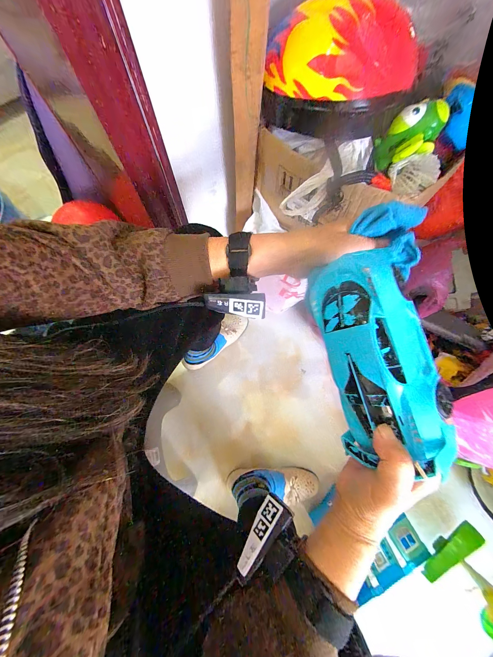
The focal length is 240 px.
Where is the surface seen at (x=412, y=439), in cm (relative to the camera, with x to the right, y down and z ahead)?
(12.8, 8.6, 18.3)

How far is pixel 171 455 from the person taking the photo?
0.661 m

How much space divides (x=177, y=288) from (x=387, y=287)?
208 mm

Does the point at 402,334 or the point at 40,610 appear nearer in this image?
the point at 40,610

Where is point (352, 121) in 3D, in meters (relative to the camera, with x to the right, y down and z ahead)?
(0.141, -0.275, 0.312)

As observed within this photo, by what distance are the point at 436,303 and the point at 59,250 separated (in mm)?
727

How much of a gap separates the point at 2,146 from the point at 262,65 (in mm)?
1436

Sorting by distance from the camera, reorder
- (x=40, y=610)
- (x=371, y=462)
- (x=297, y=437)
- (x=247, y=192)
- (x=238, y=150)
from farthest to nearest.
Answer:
(x=297, y=437) > (x=247, y=192) > (x=238, y=150) > (x=371, y=462) > (x=40, y=610)

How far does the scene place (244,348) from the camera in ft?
2.484

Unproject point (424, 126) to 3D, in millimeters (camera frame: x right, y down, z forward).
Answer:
(230, -260, 304)

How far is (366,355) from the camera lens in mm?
193

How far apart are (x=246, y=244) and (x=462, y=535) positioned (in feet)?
2.489

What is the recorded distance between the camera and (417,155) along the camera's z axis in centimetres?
32.6

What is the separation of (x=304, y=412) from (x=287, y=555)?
503mm

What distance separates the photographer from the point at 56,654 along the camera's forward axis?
100mm

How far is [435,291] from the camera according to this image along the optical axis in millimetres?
562

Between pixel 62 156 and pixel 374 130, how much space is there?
2.382ft

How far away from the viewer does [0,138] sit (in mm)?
1035

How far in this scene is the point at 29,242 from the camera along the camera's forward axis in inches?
7.42

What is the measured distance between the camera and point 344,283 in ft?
0.688

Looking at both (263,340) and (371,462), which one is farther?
(263,340)

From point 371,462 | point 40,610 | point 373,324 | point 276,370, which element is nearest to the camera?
point 40,610

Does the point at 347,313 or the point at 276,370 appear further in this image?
the point at 276,370
